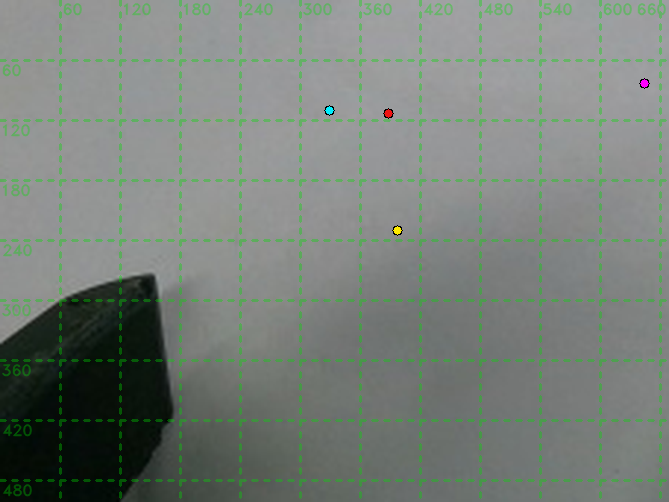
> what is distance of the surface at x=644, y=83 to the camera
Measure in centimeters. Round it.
12 cm
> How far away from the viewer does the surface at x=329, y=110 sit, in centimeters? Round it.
13 cm
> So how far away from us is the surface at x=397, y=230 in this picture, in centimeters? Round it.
11 cm
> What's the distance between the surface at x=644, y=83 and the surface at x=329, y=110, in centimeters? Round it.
6 cm
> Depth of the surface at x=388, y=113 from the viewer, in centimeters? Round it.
12 cm
